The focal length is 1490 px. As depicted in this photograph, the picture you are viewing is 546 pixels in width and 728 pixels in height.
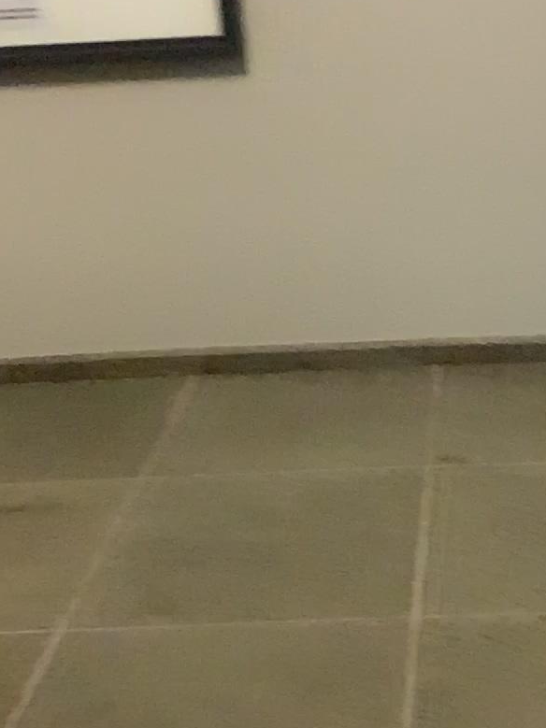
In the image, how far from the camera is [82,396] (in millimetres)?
4034

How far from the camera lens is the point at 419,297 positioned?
404 centimetres

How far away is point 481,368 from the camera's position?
3.96 meters

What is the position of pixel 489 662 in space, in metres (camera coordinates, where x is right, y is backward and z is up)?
(0.38, -2.59, -0.52)

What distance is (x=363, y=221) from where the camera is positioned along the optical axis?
3989 millimetres

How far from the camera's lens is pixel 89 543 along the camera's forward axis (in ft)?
10.5

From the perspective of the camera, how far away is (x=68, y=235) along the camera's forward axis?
13.5 ft

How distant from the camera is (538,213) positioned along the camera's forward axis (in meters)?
3.93

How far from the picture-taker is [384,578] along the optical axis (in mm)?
2912

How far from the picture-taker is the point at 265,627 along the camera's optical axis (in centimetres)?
279
